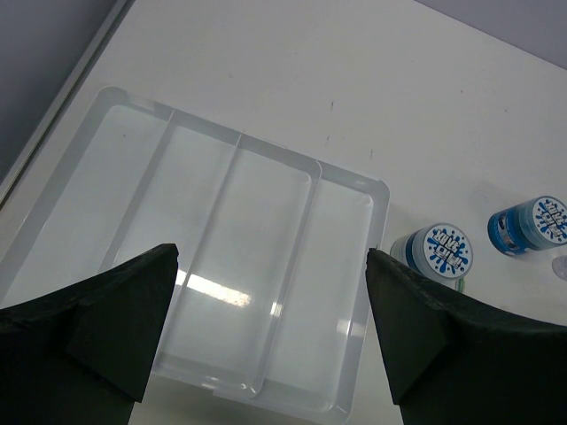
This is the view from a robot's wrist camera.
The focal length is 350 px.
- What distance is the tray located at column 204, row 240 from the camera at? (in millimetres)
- roughly 383 millimetres
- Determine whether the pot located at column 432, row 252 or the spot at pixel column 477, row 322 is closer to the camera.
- the spot at pixel column 477, row 322
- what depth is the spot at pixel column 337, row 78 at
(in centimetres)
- roughly 49.0 centimetres
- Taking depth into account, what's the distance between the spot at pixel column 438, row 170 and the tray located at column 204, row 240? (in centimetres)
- roughly 33.4 centimetres
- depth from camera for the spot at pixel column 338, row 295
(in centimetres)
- roughly 40.1 centimetres
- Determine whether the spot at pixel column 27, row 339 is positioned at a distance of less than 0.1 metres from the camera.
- yes
